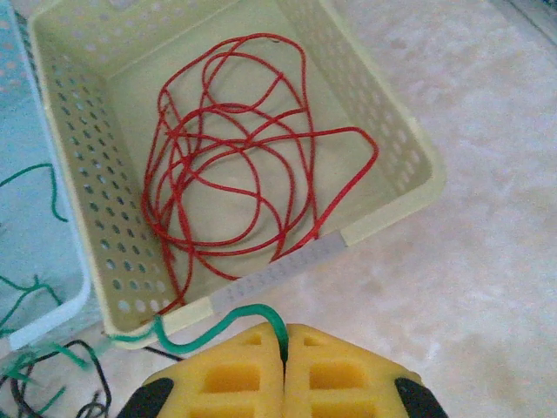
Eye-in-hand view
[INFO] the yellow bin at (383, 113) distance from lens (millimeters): 211
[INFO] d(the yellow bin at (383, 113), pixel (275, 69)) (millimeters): 134
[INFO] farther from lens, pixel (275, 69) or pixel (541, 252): pixel (275, 69)
